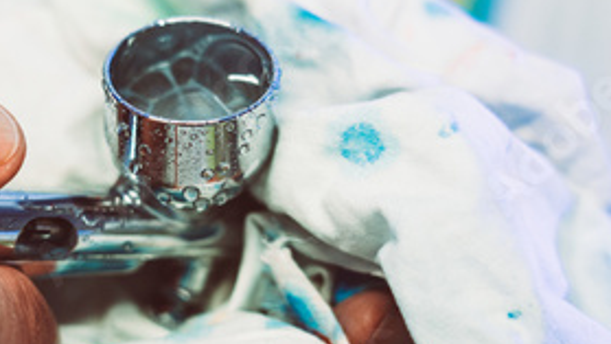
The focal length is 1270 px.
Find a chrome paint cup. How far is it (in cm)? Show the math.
Pixel: (191, 110)
Edge pixels: (185, 18), (198, 211)
Apparent size = sqrt((198 - 185)**2 + (211 - 18)**2) = 193 px
Actual size ~ 2.8 cm
Depth = focal length * actual size / apparent size = 1270 * 2.8 / 193 = 18.4 cm
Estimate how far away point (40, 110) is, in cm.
20.5
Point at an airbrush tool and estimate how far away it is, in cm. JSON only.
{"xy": [156, 154], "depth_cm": 17.5}
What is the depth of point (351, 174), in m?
0.182
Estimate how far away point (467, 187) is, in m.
0.175
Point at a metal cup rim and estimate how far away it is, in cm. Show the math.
Pixel: (200, 121)
Edge pixels: (104, 73), (281, 71)
Apparent size = sqrt((281 - 104)**2 + (73 - 71)**2) = 177 px
Actual size ~ 2.5 cm
Depth = focal length * actual size / apparent size = 1270 * 2.5 / 177 = 17.9 cm
